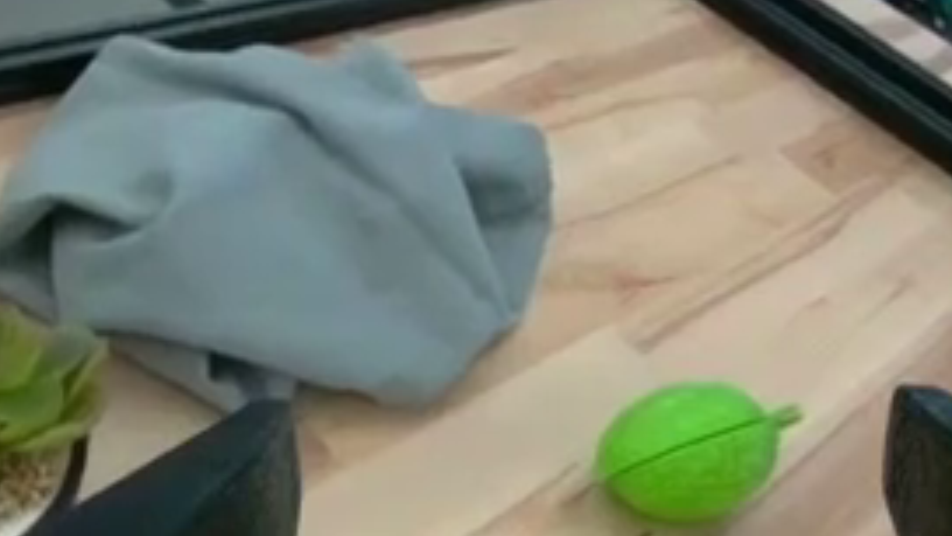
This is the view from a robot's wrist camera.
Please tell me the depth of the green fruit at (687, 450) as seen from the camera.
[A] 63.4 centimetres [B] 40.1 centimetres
[B] 40.1 centimetres
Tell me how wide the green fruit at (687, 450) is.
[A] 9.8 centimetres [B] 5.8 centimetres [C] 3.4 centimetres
[B] 5.8 centimetres
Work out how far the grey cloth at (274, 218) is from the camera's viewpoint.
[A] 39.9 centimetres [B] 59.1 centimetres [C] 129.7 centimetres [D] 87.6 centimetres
[A] 39.9 centimetres
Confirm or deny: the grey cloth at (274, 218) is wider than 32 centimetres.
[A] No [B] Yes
[A] No
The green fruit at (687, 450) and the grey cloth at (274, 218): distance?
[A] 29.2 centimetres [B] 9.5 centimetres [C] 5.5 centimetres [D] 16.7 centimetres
[D] 16.7 centimetres
